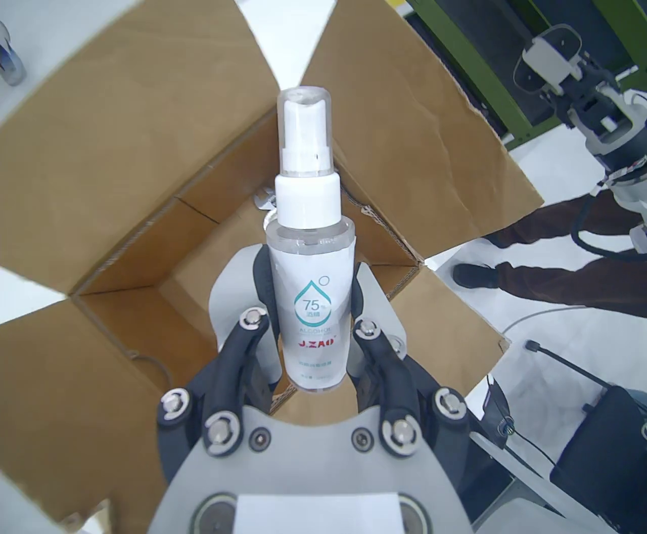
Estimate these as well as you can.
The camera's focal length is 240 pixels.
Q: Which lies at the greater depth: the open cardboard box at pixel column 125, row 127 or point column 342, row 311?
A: open cardboard box at pixel column 125, row 127
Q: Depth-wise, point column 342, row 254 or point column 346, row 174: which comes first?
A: point column 342, row 254
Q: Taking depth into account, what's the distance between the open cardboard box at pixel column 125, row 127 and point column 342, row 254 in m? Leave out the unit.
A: 0.231
